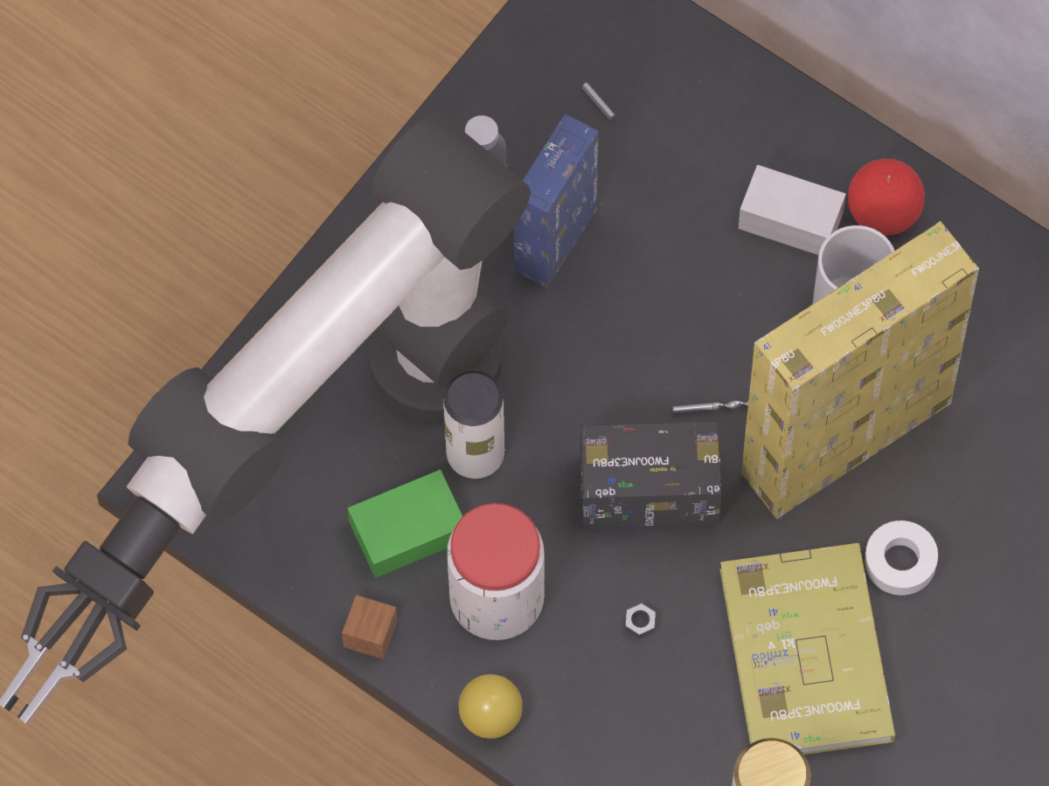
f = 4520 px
3 m: is the spot at (250, 286) farther than that from the camera? True or false?
true

Can you tell how far the spot at (142, 363) is from the camera? Answer in a sentence.
It's roughly 4.94 m from the lens.

Give the 3D distance separating the can at (474, 424) and the jar at (496, 571). Answer in a sentence.
They're about 0.14 m apart.

Tell me the distance from the camera to the spot at (500, 539). Answer in a sentence.
It's 3.95 m away.

